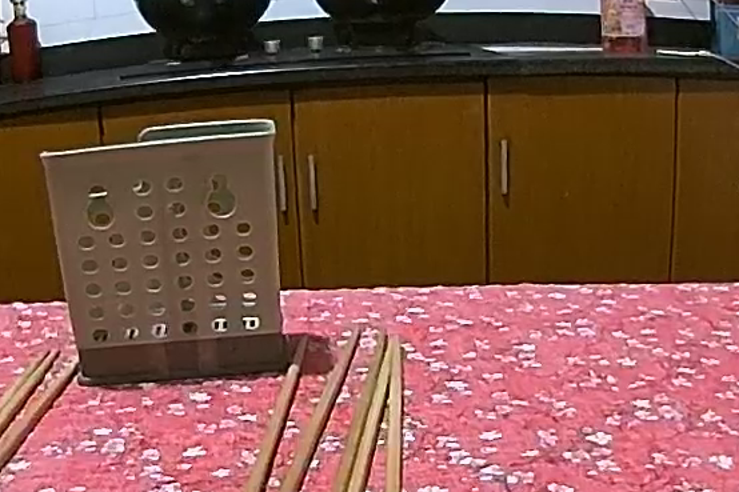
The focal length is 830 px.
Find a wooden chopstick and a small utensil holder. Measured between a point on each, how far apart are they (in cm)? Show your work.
Wooden chopstick: pixel (263, 466), depth ≈ 37.5 cm
Small utensil holder: pixel (167, 236), depth ≈ 45.0 cm
Offset across the image ≈ 13.2 cm
Depth offset = 45.0 - 37.5 = 7.5 cm
Distance = √(offset across the image² + depth offset²) = √(13.2² + 7.5²) = 15.2 cm
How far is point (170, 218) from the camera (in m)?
0.447
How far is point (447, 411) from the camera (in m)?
0.425
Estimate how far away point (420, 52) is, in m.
1.607
